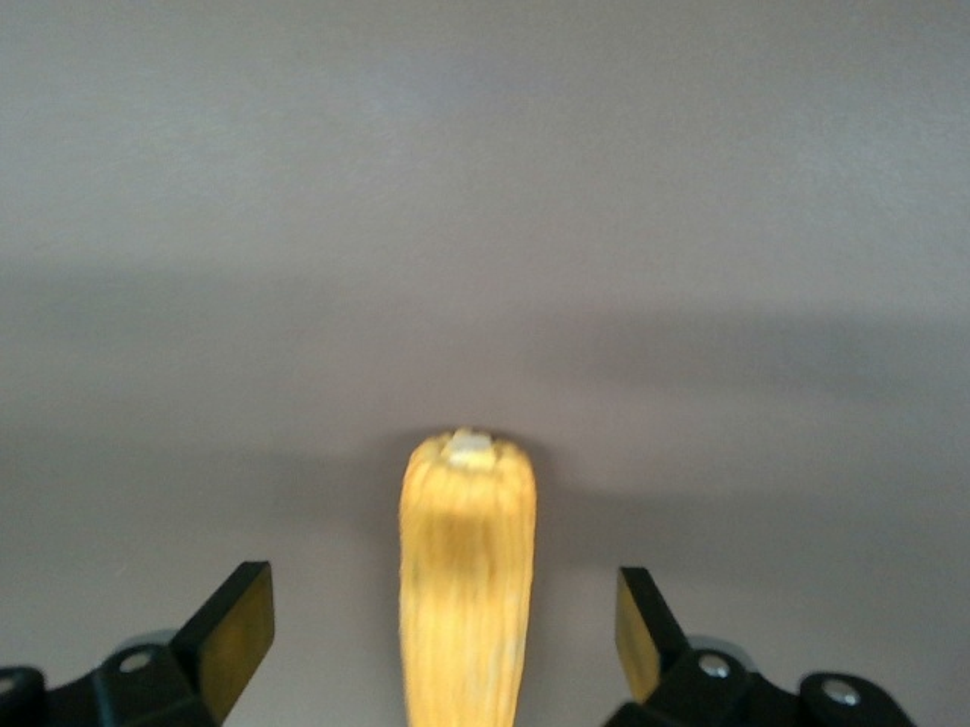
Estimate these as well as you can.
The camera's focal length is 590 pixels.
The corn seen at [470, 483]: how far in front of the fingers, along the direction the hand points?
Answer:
Still 4.1 cm.
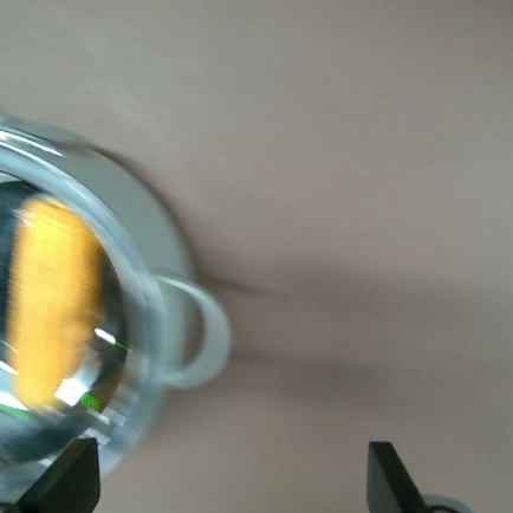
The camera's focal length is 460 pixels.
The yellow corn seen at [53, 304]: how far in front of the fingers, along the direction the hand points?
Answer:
Still 16.2 cm.
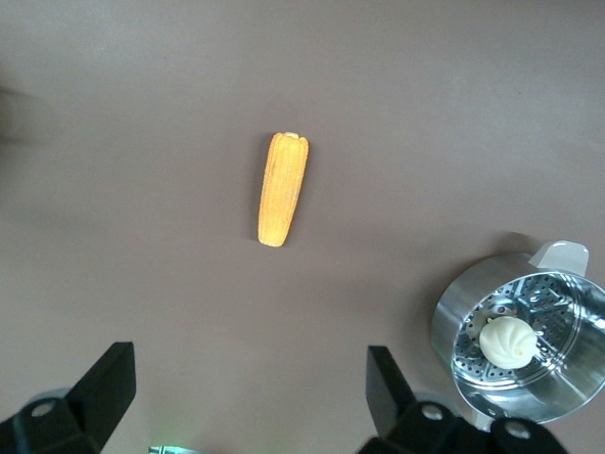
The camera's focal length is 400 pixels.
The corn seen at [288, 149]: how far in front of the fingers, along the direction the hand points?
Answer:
Still 35.5 cm.
